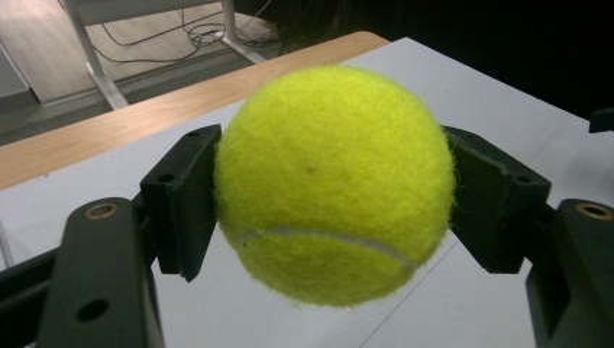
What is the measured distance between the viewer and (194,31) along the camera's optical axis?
204.7 cm

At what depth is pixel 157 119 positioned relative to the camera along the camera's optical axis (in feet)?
1.325

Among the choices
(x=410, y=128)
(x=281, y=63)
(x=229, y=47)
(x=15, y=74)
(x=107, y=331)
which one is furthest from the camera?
(x=229, y=47)

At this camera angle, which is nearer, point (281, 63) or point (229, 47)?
point (281, 63)

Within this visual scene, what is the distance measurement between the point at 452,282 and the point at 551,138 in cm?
29.5

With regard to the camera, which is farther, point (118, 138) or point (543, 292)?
point (118, 138)

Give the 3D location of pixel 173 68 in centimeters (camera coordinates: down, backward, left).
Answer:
(-58.6, -174.3, 74.6)

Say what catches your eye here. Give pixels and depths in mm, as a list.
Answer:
- tennis ball (333,186): 58 mm

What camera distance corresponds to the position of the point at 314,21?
171.5 cm

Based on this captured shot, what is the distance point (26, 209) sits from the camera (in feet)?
0.873

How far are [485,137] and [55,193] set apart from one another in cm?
48.0

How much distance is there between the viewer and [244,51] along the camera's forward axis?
1880 mm

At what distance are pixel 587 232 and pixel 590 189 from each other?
1.304 feet

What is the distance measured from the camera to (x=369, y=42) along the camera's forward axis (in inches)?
24.43

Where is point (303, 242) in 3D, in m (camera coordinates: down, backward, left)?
(0.013, -0.060, 0.001)

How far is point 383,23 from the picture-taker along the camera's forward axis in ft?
4.452

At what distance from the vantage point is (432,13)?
3.827 ft
